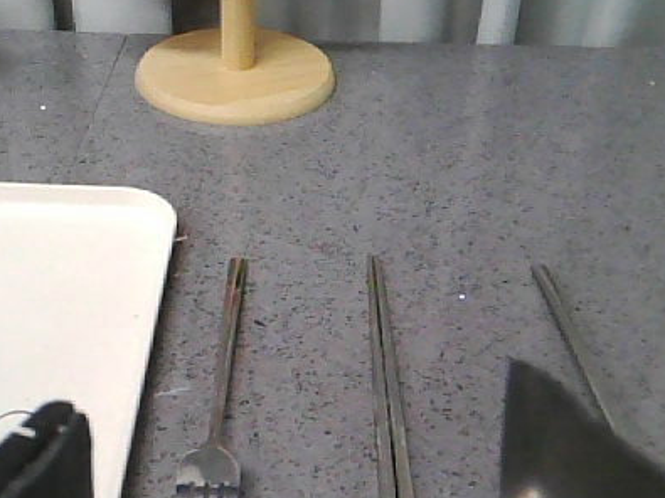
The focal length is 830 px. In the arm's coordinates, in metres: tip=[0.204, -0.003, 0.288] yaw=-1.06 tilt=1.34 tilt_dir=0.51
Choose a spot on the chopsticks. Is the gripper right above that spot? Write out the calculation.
Chopsticks: at (389, 416)
Going straight down, the gripper lands: below the picture
Error right in the picture ≈ 0.038 m
Error up in the picture ≈ 0.171 m
Picture right, in the arm's axes = (cos(yaw), sin(yaw)) = (cos(-1.06), sin(-1.06)) = (0.489, -0.872)
Picture up, in the arm's axes = (-sin(yaw), cos(yaw)) = (0.872, 0.489)
Move = error right * picture right + error up * picture up = 0.038 * (0.489, -0.872) + 0.171 * (0.872, 0.489) = (0.168, 0.050) m
New position = tip + move = (0.204, -0.003) + (0.168, 0.050) = (0.372, 0.047) m
Distance to move = sqrt(0.168^2 + 0.050^2) = 0.175 m
Lined up (within 0.02 m)? 0.175 >= 0.02, so no
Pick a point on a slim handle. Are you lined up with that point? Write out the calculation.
Slim handle: at (569, 340)
Going straight down, the gripper lands: below the picture
Error right in the picture ≈ 0.129 m
Error up in the picture ≈ 0.221 m
Picture right, in the arm's axes = (cos(yaw), sin(yaw)) = (cos(-1.06), sin(-1.06)) = (0.489, -0.872)
Picture up, in the arm's axes = (-sin(yaw), cos(yaw)) = (0.872, 0.489)
Move = error right * picture right + error up * picture up = 0.129 * (0.489, -0.872) + 0.221 * (0.872, 0.489) = (0.256, -0.004) m
New position = tip + move = (0.204, -0.003) + (0.256, -0.004) = (0.460, -0.007) m
Distance to move = sqrt(0.256^2 + (-0.004)^2) = 0.256 m
Lined up (within 0.02 m)? 0.256 >= 0.02, so no
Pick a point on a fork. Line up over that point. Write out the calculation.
Fork: at (219, 416)
Going straight down, the gripper lands: below the picture
Error right in the picture ≈ -0.035 m
Error up in the picture ≈ 0.169 m
Picture right, in the arm's axes = (cos(yaw), sin(yaw)) = (cos(-1.06), sin(-1.06)) = (0.489, -0.872)
Picture up, in the arm's axes = (-sin(yaw), cos(yaw)) = (0.872, 0.489)
Move = error right * picture right + error up * picture up = -0.035 * (0.489, -0.872) + 0.169 * (0.872, 0.489) = (0.130, 0.113) m
New position = tip + move = (0.204, -0.003) + (0.130, 0.113) = (0.334, 0.110) m
Distance to move = sqrt(0.130^2 + 0.113^2) = 0.172 m
Lined up already (within 0.02 m)? 0.172 >= 0.02, so no
